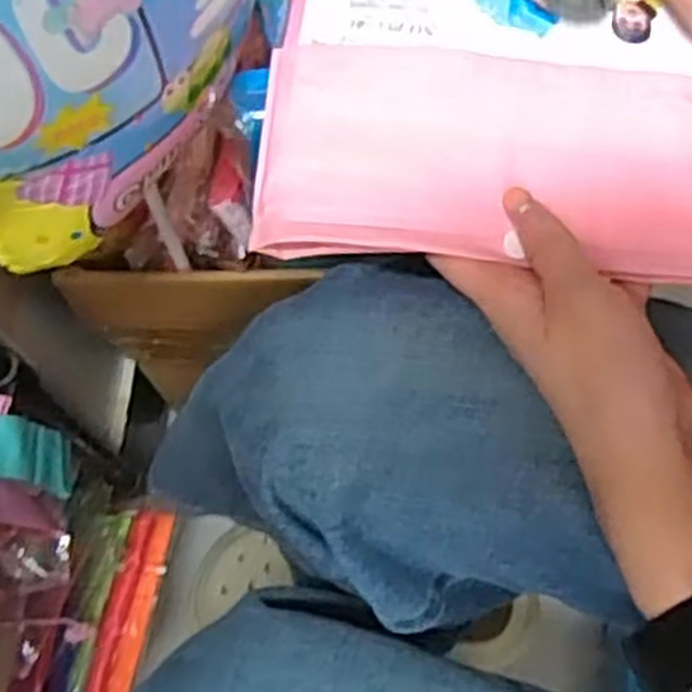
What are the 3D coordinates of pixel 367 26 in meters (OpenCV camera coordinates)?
(0.009, -0.138, 0.390)

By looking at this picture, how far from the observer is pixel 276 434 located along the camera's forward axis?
37.2 centimetres

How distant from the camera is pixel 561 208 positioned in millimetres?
375

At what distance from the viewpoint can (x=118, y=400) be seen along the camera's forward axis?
782mm

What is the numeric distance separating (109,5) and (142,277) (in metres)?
0.281

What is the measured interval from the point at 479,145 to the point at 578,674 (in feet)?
1.213

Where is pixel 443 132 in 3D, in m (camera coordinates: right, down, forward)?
(0.041, -0.088, 0.378)

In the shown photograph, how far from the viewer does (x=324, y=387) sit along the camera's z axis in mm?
365

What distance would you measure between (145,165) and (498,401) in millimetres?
163

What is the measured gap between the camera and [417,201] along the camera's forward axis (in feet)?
1.211

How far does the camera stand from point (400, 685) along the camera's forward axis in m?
0.385

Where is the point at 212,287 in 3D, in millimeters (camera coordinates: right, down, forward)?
(-79, -37, 573)

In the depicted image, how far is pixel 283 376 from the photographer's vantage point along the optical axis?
0.372 metres

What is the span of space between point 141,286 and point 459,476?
27.9 cm

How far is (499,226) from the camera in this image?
0.369 m

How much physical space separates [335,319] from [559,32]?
16.1 centimetres

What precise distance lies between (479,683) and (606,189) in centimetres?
20.3

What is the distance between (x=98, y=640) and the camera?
67.5cm
